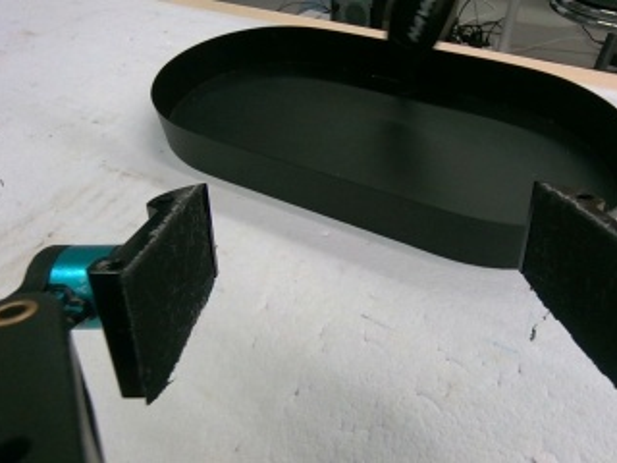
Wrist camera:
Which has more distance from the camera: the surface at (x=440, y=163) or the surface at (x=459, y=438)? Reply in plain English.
Between the surface at (x=459, y=438) and the surface at (x=440, y=163), the more distant from the lens is the surface at (x=440, y=163).
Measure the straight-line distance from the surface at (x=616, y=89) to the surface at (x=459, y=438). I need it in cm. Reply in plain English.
The actual distance between the surface at (x=616, y=89) and the surface at (x=459, y=438) is close to 33.6 centimeters.
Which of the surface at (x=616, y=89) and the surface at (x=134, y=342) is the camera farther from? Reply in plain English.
Checking the surface at (x=616, y=89) against the surface at (x=134, y=342), the farther from the camera turns out to be the surface at (x=616, y=89).
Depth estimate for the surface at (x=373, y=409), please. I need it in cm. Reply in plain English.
The surface at (x=373, y=409) lies at roughly 15.2 centimeters from the camera.
